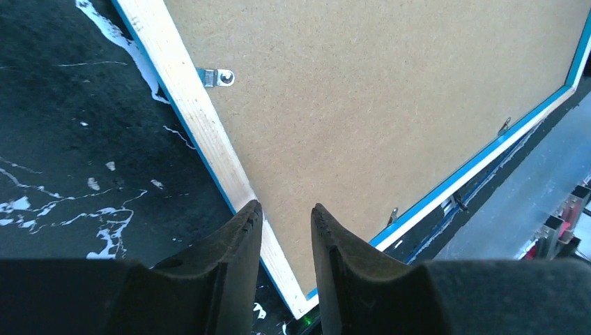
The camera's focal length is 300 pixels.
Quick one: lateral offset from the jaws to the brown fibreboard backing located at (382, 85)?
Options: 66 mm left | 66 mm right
66 mm right
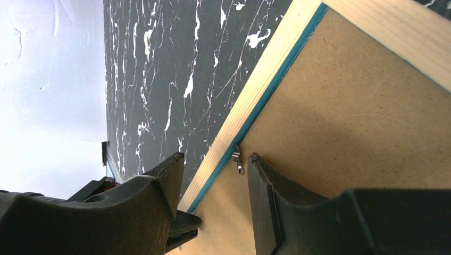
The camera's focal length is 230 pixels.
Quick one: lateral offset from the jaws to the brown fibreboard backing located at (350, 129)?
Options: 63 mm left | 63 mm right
63 mm right
